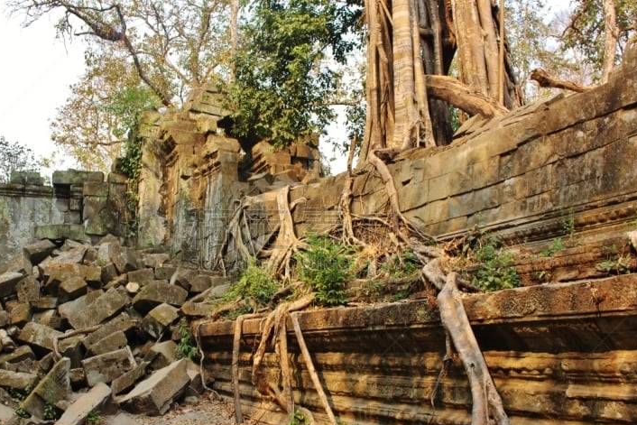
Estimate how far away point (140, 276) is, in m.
8.523
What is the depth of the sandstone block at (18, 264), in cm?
965.6
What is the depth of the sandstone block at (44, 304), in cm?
846.9
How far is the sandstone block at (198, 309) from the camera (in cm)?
744.1
